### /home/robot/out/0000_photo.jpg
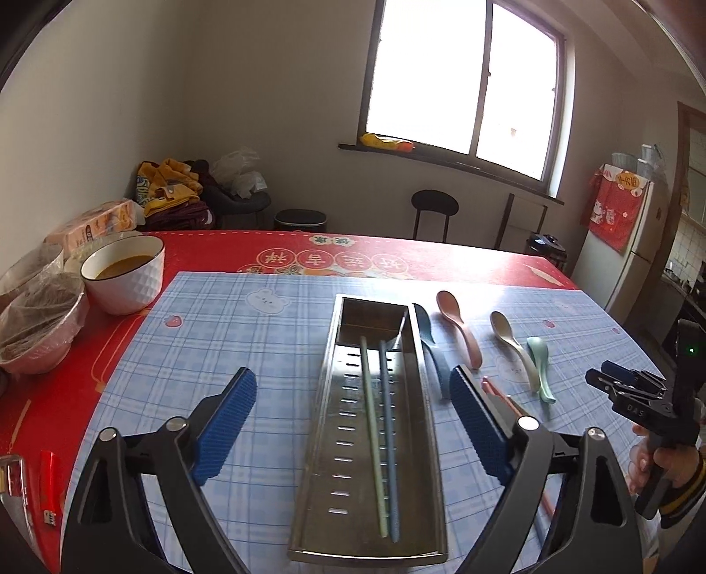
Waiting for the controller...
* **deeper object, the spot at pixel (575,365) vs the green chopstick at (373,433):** the spot at pixel (575,365)
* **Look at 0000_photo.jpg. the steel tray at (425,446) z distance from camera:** 7.2in
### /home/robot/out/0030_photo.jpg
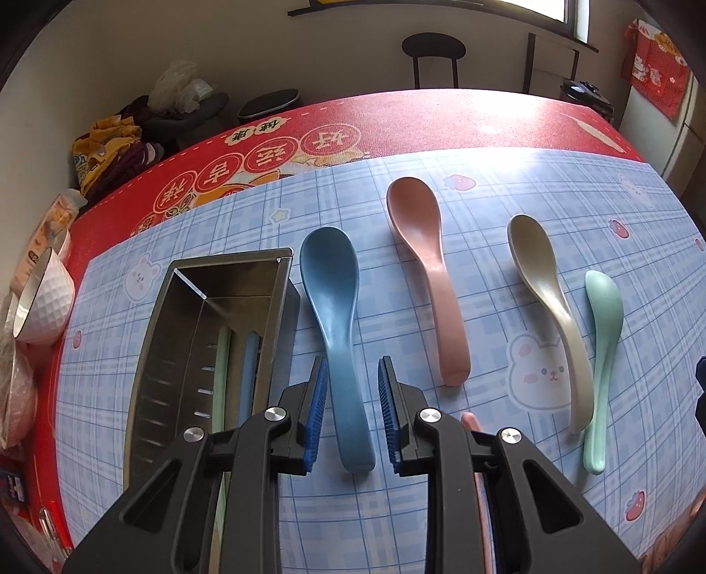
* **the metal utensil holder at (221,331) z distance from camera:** 6.6in
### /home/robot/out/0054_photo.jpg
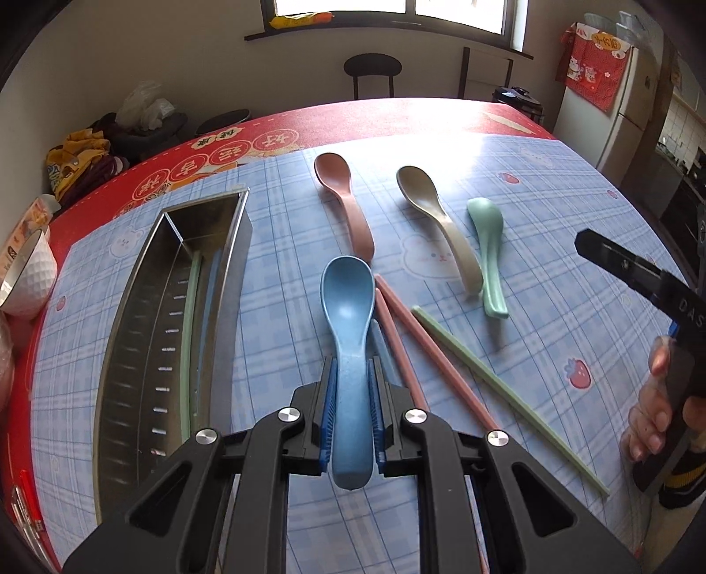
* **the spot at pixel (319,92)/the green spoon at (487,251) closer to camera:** the green spoon at (487,251)
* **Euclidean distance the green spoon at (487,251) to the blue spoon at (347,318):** 5.4in
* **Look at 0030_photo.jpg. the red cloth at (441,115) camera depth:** 11.2in
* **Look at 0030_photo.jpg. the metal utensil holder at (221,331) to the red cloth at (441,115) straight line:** 13.8in
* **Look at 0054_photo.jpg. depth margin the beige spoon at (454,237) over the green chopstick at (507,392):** 2.0in
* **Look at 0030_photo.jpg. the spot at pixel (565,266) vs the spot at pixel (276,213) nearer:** the spot at pixel (565,266)
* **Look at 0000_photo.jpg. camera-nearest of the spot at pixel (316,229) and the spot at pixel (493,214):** the spot at pixel (316,229)
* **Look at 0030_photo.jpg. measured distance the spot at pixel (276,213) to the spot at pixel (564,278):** 9.4in
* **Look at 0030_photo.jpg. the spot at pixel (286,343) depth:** 5.7in
